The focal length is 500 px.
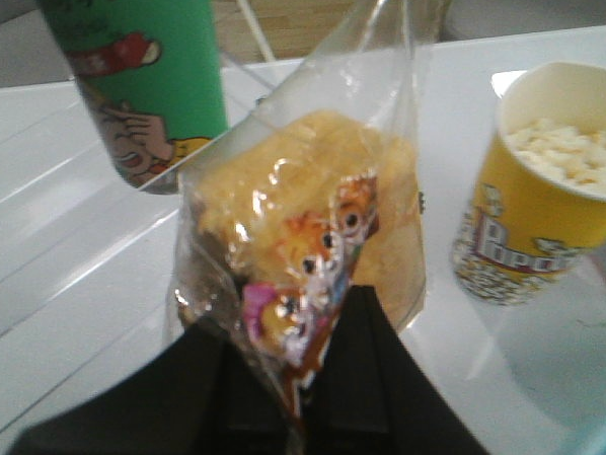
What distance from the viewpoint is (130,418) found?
70 millimetres

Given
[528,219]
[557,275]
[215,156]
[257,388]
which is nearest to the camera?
[257,388]

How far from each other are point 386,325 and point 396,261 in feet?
0.130

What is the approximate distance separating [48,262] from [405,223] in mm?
423

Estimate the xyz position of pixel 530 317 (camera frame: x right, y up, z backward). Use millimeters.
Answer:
(194, -77, -432)

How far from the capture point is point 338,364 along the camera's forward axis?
3.41 inches

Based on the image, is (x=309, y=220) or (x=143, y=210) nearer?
(x=309, y=220)

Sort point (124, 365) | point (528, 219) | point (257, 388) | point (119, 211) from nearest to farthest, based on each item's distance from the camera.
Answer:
1. point (257, 388)
2. point (528, 219)
3. point (124, 365)
4. point (119, 211)

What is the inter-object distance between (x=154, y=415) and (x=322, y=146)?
0.068m

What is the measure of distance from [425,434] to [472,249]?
346mm

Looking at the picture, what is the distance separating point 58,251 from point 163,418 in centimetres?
45.1

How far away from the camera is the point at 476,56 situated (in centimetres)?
62.3

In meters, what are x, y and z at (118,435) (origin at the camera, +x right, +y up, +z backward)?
(-0.024, -0.027, -0.066)

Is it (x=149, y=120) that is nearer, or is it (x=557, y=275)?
(x=149, y=120)

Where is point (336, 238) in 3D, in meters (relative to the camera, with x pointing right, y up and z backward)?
(0.007, -0.002, -0.097)

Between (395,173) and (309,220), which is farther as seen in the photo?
(395,173)

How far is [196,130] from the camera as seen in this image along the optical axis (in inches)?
9.32

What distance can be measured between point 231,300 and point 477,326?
1.246 ft

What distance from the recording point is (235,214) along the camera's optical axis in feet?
0.312

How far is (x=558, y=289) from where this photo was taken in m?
0.445

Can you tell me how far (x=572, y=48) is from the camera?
24.77 inches

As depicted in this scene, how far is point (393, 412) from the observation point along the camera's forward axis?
0.076 m

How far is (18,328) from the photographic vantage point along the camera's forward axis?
42.8cm
